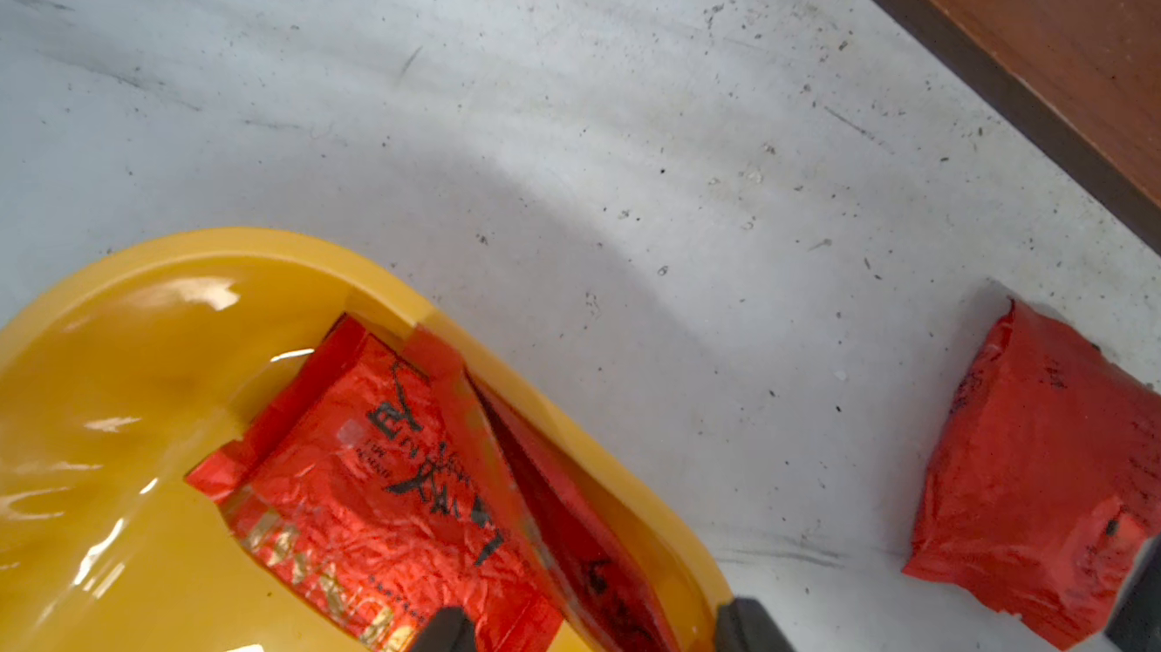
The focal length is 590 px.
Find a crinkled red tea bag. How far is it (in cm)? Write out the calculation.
Position in the image: (1048, 484)
Endpoints: (990, 606), (1110, 362)
Span in the image = √((1110 - 990)² + (606 - 362)²) = 272 px
Real span ≈ 8.4 cm
Distance = focal length × real span / span in the image = 590 × 8.4 / 272 = 18.2 cm
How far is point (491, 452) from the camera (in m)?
0.105
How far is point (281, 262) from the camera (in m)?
0.113
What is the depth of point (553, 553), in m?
0.105
